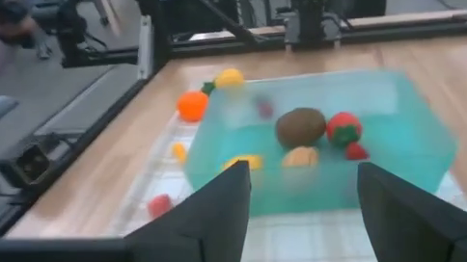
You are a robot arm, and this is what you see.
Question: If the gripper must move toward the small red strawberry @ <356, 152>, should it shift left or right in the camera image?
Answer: right

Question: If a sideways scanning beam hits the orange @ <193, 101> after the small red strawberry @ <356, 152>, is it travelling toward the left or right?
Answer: left

